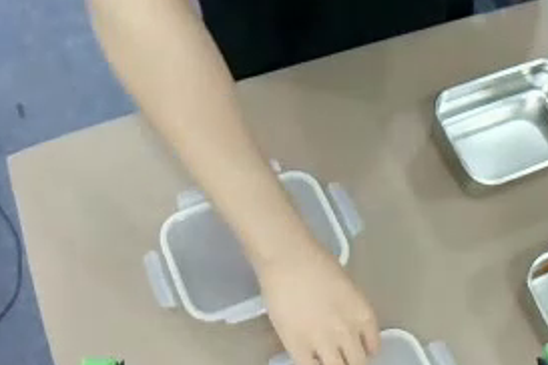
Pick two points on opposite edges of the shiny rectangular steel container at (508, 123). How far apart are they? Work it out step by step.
Actual size: about 12.5 cm
Opposite edges: (497, 74), (536, 170)
Size in pixels = sqrt((536 - 497)^2 + (170 - 74)^2) = 104 px
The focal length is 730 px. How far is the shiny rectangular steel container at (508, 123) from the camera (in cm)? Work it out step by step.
Depth = focal length * actual size / size in pixels = 730 * 12.5 / 104 = 87.7 cm
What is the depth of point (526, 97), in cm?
88.8
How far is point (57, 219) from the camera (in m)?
0.77
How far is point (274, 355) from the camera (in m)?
0.73
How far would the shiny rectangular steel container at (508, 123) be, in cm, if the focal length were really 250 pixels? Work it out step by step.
Depth = focal length * actual size / size in pixels = 250 * 12.5 / 104 = 30.0 cm
